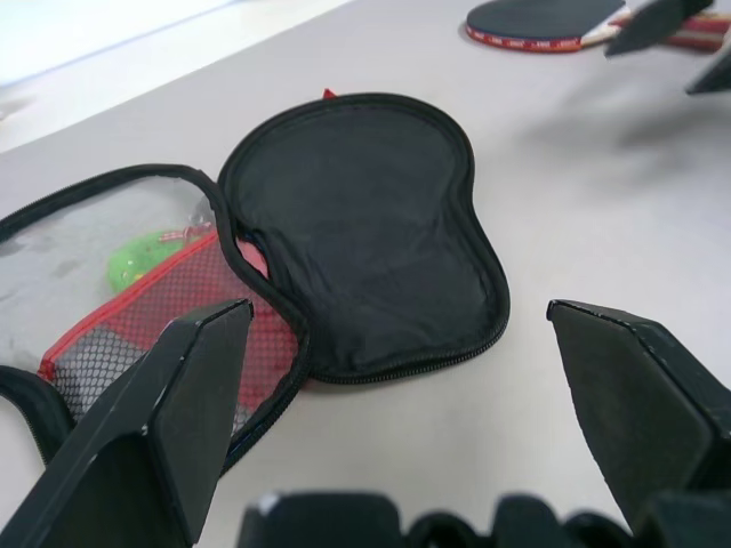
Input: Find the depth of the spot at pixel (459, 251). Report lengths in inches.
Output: 9.6
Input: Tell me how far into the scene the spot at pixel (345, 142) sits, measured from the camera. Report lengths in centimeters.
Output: 33.4
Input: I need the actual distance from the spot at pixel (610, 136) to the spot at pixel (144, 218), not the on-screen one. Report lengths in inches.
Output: 12.7
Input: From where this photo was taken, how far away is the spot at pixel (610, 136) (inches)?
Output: 12.3
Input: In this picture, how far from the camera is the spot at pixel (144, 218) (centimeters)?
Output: 29.8
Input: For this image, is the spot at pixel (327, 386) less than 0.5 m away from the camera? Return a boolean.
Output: true
